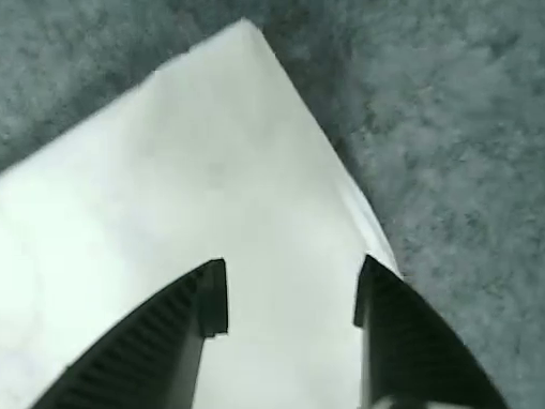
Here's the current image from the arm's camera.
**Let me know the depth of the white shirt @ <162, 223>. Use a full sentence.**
The white shirt @ <162, 223> lies at roughly 19.1 cm from the camera.

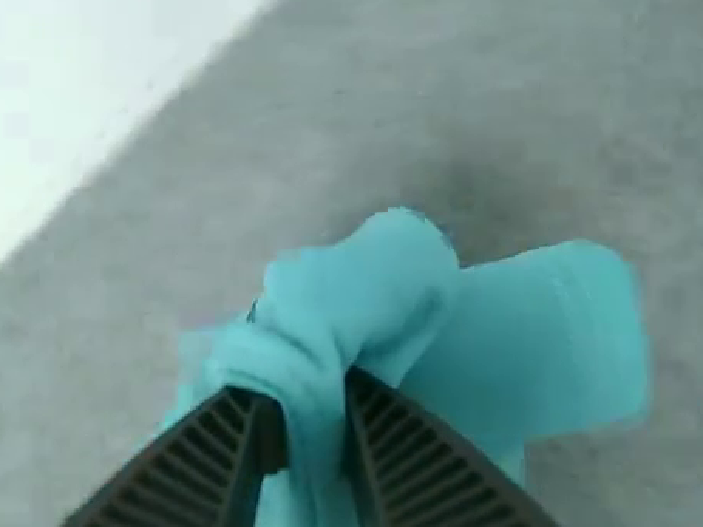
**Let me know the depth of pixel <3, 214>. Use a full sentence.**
Pixel <3, 214> lies at roughly 46.0 cm from the camera.

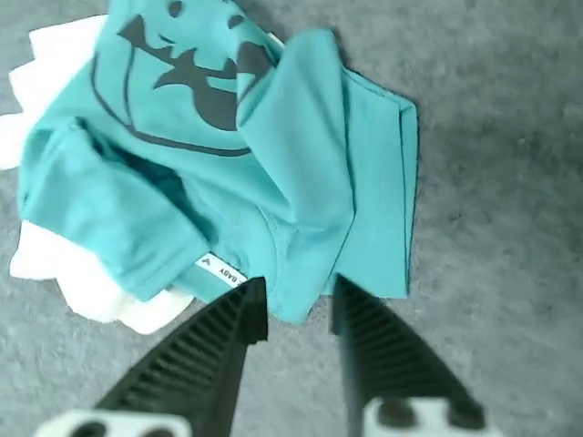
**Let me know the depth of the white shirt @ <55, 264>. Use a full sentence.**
The white shirt @ <55, 264> lies at roughly 25.5 cm from the camera.

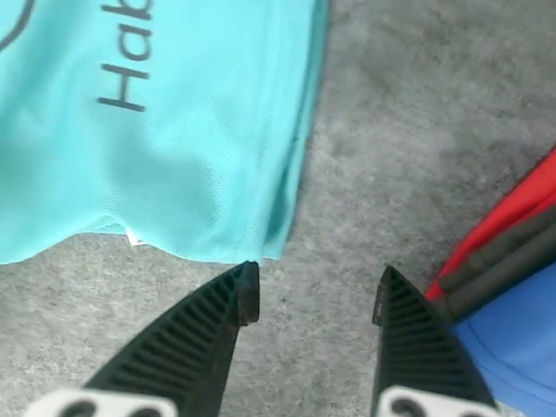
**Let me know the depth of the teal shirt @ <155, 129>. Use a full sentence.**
The teal shirt @ <155, 129> lies at roughly 18.1 cm from the camera.

